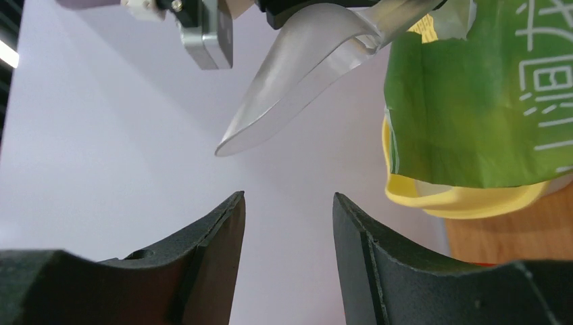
Query: Which half of the photo would a careless crop have to discard to lose the part of the green bag seen at column 478, row 91, right or left?
a. left
b. right
Result: b. right
Query: To slide the pale yellow litter box seen at column 450, row 202 to the horizontal centre of the photo, which way should it move, left or right?
a. left
b. right
Result: a. left
